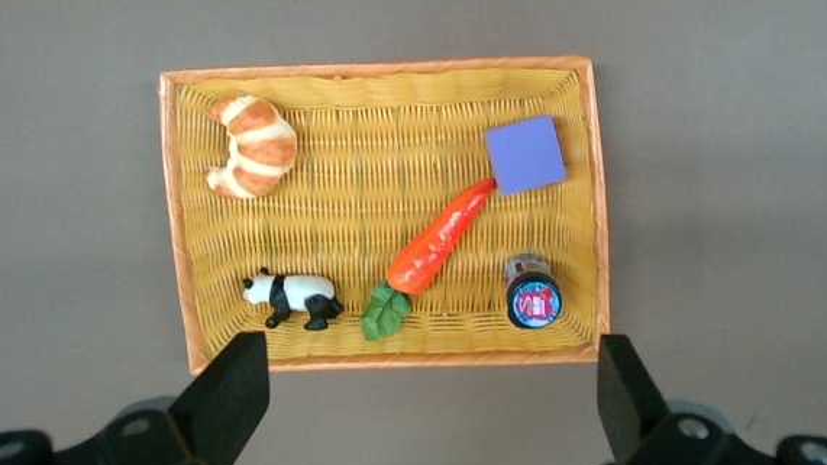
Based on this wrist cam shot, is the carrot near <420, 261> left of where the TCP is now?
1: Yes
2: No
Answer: 1
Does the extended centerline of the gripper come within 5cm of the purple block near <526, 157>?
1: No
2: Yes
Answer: 1
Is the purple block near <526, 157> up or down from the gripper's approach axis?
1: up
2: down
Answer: 1
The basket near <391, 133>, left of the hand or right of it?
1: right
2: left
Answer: 2
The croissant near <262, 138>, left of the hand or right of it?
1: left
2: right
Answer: 1
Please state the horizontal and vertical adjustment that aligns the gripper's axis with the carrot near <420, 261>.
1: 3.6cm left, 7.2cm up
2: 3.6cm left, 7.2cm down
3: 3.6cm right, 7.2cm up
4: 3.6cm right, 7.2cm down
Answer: 2
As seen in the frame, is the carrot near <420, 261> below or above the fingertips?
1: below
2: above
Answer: 2
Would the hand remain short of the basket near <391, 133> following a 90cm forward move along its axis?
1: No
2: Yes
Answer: 1
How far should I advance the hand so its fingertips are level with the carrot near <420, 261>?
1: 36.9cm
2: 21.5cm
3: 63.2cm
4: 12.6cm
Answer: 1
